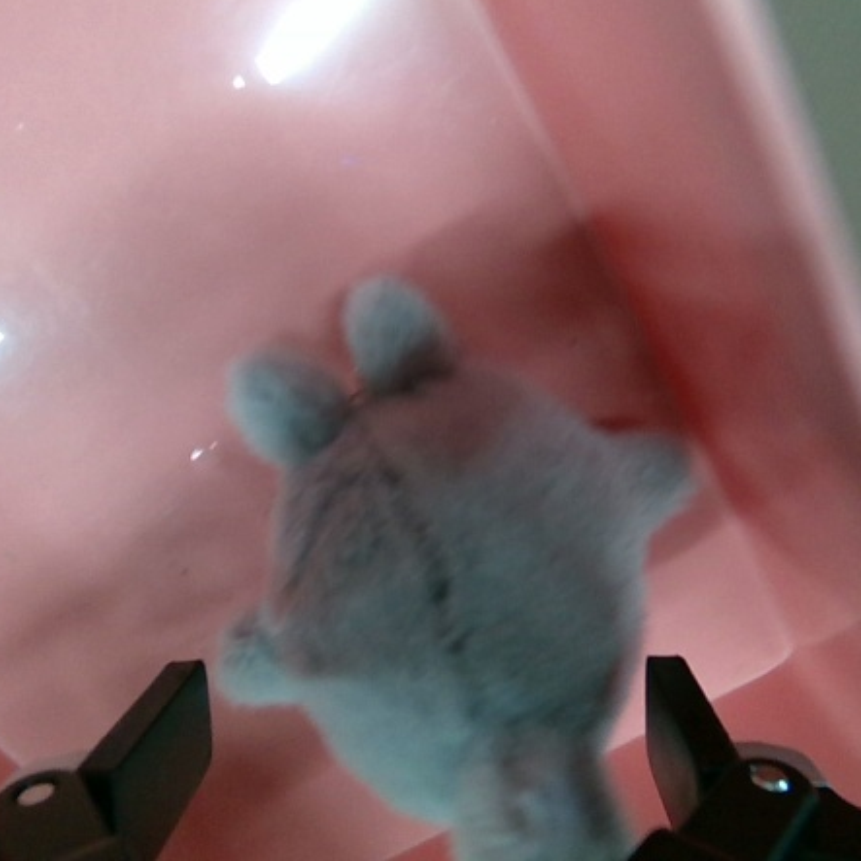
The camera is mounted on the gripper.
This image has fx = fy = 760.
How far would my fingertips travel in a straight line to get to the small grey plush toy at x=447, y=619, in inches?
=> 1.1 in
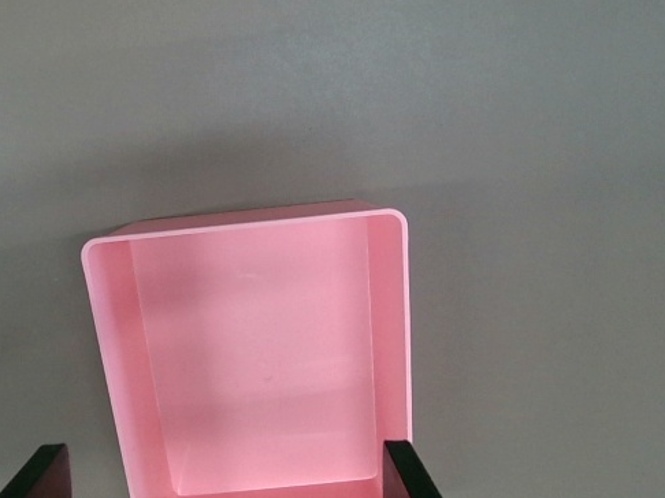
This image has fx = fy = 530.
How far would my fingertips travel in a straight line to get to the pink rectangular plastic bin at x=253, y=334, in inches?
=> 13.9 in
